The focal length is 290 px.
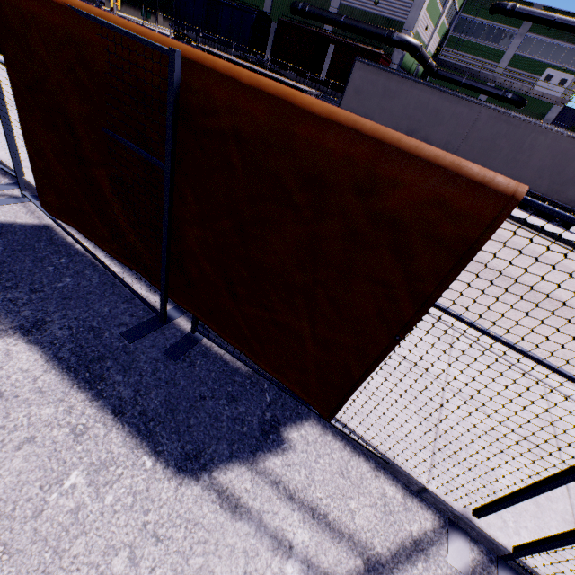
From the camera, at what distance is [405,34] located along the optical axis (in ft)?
87.7

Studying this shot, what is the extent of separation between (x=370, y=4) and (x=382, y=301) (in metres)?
37.9

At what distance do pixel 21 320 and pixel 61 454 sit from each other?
52.9 inches

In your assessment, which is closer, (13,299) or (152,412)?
(152,412)

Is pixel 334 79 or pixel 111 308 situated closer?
pixel 111 308

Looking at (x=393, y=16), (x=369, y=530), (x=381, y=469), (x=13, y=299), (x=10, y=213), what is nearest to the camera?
(x=369, y=530)

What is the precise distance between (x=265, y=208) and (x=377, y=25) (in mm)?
36846

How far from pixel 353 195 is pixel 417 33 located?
3817 cm

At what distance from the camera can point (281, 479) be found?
220 cm

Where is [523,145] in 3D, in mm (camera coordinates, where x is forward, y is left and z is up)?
(14344, -11766, 7105)

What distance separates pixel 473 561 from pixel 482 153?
18421 millimetres

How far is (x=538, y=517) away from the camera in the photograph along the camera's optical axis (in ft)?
7.92

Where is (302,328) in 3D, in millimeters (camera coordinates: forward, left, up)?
(2094, -108, -298)

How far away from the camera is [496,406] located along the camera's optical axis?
3275 millimetres

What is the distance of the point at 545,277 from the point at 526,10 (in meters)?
42.8

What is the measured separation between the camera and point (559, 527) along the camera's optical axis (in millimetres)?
2402

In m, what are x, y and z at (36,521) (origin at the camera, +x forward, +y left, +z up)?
(1.66, 1.45, -1.35)

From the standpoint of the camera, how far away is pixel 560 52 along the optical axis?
32.8m

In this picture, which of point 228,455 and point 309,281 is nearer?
point 309,281

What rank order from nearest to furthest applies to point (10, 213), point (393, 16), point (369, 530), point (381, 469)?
1. point (369, 530)
2. point (381, 469)
3. point (10, 213)
4. point (393, 16)

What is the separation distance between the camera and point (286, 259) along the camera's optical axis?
1913 millimetres

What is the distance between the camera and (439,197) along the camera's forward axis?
1.35 metres

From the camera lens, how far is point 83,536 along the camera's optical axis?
5.49ft
